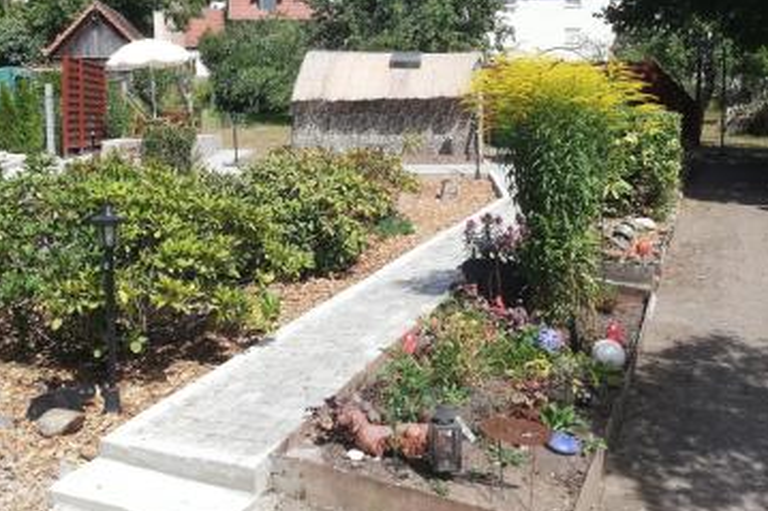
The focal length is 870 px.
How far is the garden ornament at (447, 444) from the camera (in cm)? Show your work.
Edges: (447, 406), (443, 475)
Actual size ≈ 37.5 cm
Apparent size = √((447 − 443)² + (475 − 406)²) = 69 px
Distance from the camera = focal length × actual size ÷ apparent size = 870 × 37.5 ÷ 69 = 472.8 cm
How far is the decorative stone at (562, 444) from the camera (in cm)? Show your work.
Edges: (547, 443), (581, 443)
Actual size ≈ 20.3 cm
Apparent size = 581 − 547 = 34 px
Distance from the camera = focal length × actual size ÷ apparent size = 870 × 20.3 ÷ 34 = 519.4 cm
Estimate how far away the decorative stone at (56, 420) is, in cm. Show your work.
Edges: (34, 423), (84, 419)
Actual size ≈ 32.3 cm
Apparent size = √((84 − 34)² + (423 − 419)²) = 50 px
Distance from the camera = focal length × actual size ÷ apparent size = 870 × 32.3 ÷ 50 = 562.0 cm
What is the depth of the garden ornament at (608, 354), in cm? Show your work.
Edges: (590, 354), (626, 354)
Actual size ≈ 26.1 cm
Apparent size = 626 − 590 = 36 px
Distance from the camera = focal length × actual size ÷ apparent size = 870 × 26.1 ÷ 36 = 630.8 cm
